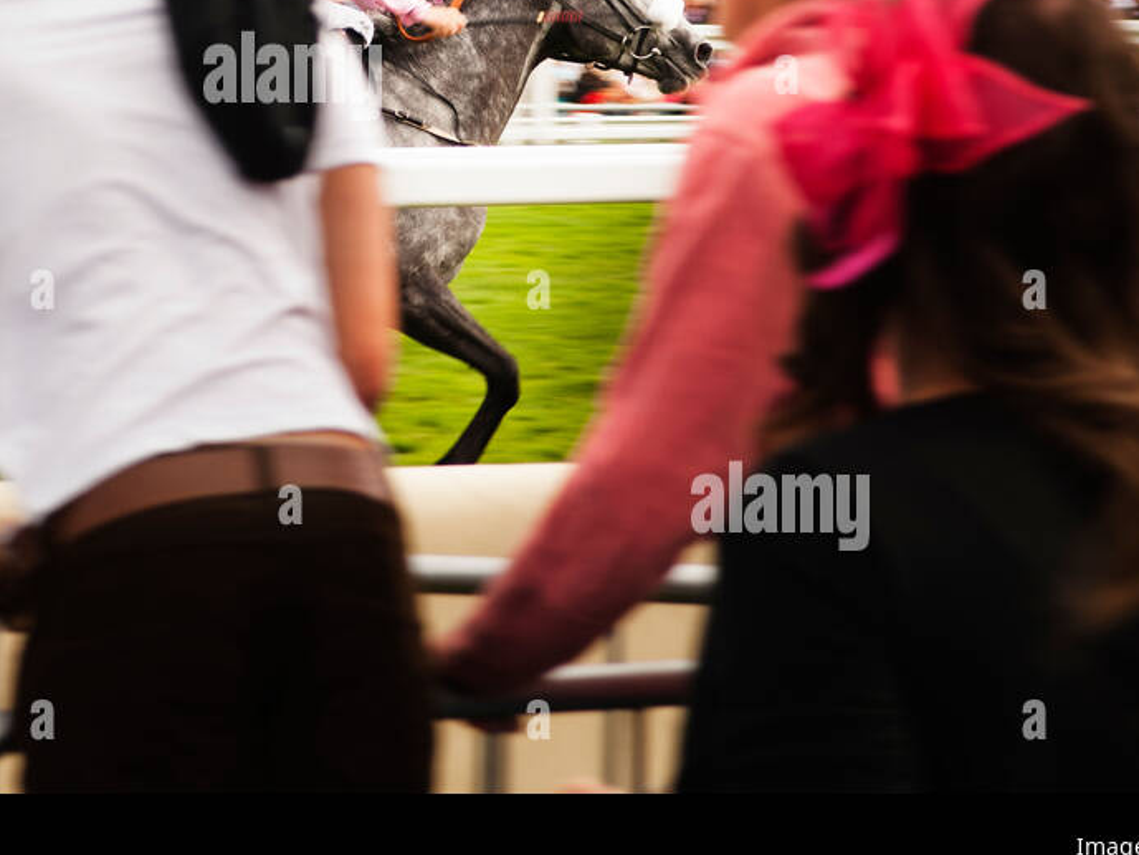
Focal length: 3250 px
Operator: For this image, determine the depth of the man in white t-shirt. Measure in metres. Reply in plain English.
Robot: I'd say 2.80m.
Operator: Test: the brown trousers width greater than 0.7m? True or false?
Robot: false
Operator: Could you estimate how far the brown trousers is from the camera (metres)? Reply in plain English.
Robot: Around 2.74m.
